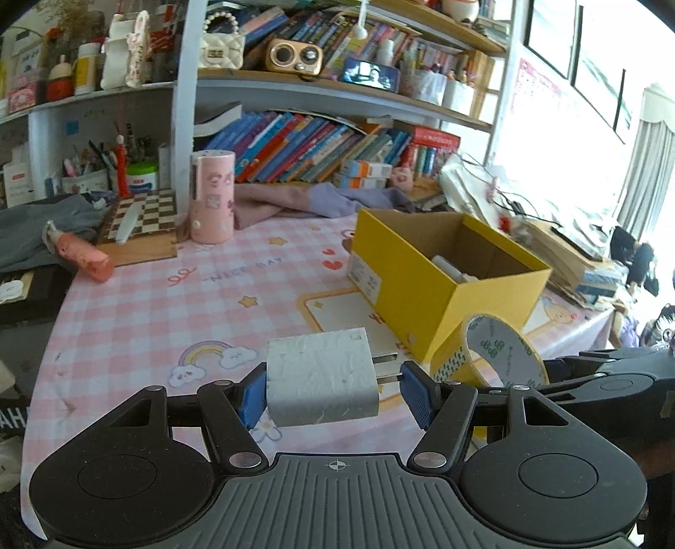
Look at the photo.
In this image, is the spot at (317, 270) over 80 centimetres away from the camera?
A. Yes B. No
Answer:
B. No
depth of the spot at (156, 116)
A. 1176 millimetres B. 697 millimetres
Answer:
B. 697 millimetres
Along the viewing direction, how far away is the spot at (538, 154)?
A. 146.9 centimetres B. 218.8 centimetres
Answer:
A. 146.9 centimetres
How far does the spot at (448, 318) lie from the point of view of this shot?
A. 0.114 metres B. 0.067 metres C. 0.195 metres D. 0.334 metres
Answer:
D. 0.334 metres
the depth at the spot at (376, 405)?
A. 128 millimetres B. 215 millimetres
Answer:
A. 128 millimetres
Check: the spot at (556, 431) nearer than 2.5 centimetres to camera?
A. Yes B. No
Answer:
B. No
